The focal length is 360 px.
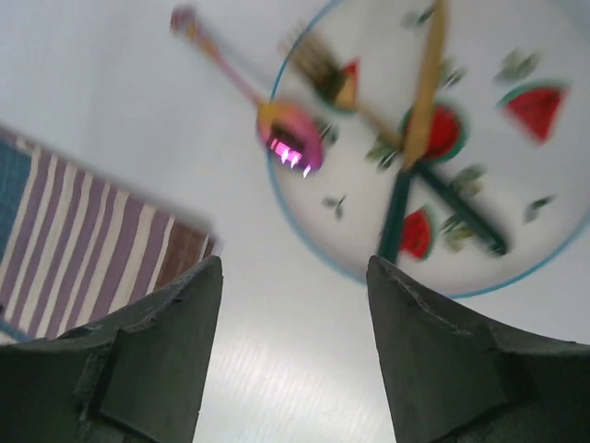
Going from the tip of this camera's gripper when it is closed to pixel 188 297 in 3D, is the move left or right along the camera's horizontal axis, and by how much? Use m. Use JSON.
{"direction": "left", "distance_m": 0.029}

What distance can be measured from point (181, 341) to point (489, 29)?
25.4 cm

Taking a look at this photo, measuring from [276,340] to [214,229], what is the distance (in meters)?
0.096

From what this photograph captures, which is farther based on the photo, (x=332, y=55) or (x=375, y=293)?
(x=332, y=55)

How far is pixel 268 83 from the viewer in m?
0.262

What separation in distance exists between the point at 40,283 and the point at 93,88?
0.573 ft

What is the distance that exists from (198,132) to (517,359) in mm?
264

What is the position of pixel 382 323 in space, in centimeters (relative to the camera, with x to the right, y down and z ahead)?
(2.9, 3.5, 12.3)

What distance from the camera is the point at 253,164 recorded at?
267 mm

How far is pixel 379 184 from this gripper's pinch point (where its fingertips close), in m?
0.123

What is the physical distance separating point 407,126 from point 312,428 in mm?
228

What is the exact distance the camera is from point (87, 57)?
0.957 ft

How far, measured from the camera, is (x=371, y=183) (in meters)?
0.250

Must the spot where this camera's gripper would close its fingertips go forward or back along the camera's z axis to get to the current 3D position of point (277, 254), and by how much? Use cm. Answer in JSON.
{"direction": "forward", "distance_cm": 11.7}

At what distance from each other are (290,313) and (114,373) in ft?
0.697

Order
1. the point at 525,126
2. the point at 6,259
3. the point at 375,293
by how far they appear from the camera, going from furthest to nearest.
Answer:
1. the point at 6,259
2. the point at 525,126
3. the point at 375,293

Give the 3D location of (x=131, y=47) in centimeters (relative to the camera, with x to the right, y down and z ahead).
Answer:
(-13.2, -13.8, 28.3)

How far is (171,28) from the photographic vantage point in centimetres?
27.6

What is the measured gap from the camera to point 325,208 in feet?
0.846

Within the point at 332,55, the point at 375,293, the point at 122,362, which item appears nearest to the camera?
the point at 122,362

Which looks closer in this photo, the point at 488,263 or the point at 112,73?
the point at 488,263

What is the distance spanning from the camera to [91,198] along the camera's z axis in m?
0.295

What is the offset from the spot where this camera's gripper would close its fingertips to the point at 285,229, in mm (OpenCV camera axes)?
(-7, -11, 115)

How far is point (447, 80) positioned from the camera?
0.233 meters

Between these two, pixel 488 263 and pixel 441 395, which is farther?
pixel 488 263

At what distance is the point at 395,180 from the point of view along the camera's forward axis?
9.62 inches

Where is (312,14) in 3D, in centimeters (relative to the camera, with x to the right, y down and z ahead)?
(1.1, -14.7, 25.3)
